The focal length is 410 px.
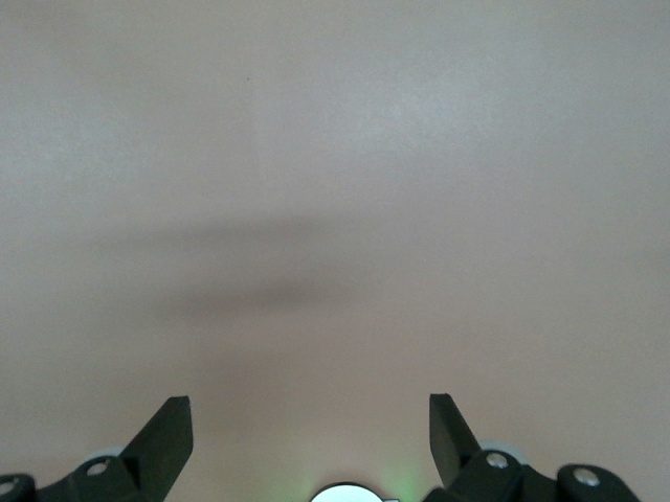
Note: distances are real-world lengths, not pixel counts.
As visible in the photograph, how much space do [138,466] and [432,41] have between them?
57.9 centimetres

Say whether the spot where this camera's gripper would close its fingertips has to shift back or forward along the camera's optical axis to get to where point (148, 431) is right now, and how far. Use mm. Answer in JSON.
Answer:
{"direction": "back", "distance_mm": 41}

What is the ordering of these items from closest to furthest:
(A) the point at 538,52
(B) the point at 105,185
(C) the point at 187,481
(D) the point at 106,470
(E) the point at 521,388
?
(D) the point at 106,470
(A) the point at 538,52
(B) the point at 105,185
(E) the point at 521,388
(C) the point at 187,481

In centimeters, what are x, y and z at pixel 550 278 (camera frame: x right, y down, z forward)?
(32.3, 4.0, 61.3)

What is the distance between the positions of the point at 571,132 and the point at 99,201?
689 millimetres

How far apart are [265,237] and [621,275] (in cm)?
54.2

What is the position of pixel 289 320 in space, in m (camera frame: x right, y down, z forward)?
(-0.075, 0.107, 0.637)

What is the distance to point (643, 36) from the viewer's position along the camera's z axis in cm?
53.4

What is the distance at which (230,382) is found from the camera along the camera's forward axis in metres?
0.66

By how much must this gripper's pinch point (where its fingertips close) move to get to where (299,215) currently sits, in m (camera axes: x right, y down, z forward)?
(-0.045, -0.114, 0.435)

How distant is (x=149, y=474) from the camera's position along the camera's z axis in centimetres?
11.7

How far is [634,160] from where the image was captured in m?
0.57

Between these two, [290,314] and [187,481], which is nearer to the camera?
[290,314]

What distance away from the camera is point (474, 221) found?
0.60 meters

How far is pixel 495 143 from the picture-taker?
570 mm

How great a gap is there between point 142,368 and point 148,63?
468 mm

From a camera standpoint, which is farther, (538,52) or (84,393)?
(84,393)

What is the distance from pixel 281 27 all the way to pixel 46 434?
2.514 ft

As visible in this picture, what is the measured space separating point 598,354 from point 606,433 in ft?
0.49

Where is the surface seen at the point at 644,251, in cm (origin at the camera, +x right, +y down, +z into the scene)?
(45.9, -0.2, 60.0)

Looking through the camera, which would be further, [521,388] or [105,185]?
[521,388]

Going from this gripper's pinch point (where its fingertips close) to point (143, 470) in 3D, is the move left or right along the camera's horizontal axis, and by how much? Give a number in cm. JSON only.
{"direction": "left", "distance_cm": 4.5}

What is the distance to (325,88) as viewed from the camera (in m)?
0.56

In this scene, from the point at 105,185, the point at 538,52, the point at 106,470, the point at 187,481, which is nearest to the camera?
the point at 106,470

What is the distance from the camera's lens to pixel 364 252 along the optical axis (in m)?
0.61

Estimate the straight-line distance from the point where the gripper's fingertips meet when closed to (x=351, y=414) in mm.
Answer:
552

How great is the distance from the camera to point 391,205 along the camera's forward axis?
59.3cm
